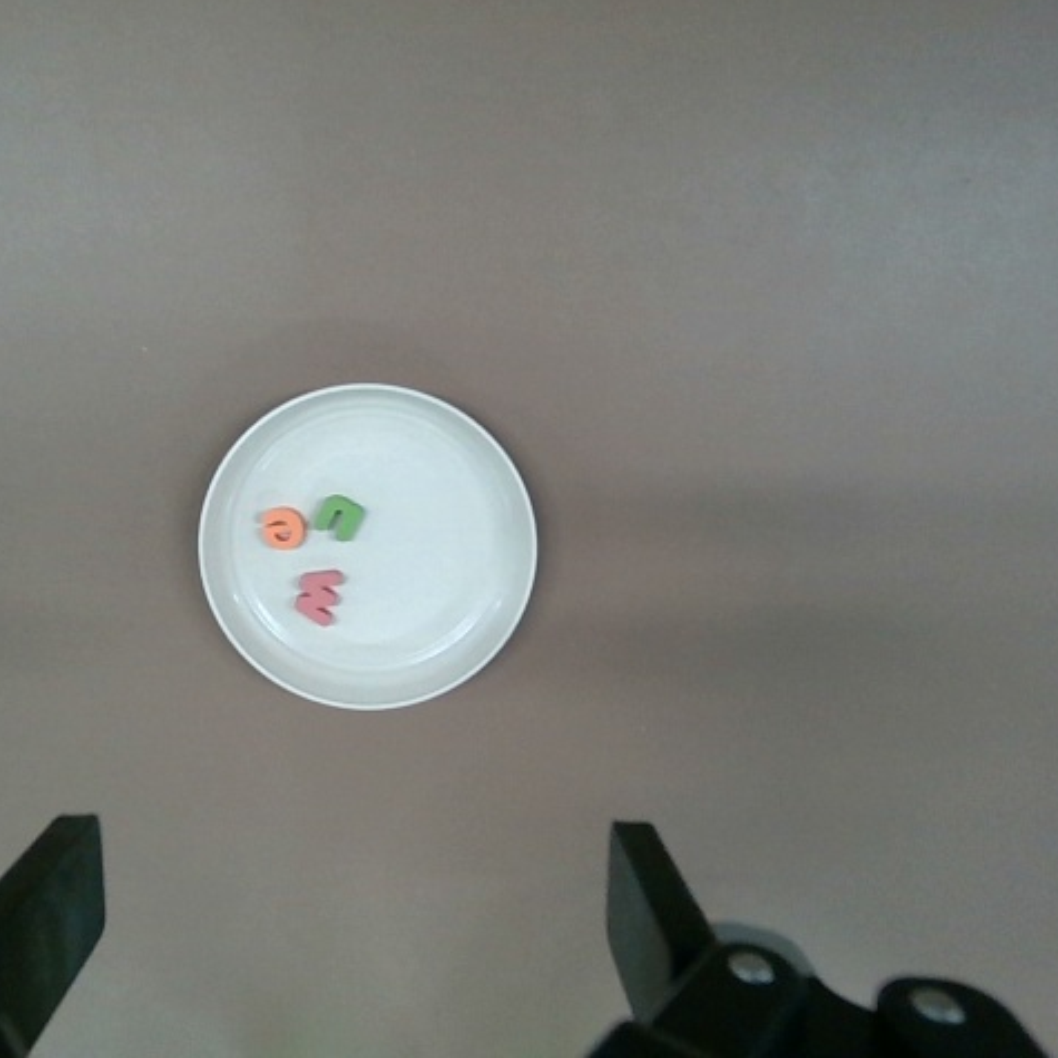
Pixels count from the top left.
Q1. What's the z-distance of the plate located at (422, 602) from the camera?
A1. 0.535 metres

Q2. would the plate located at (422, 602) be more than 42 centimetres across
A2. nope

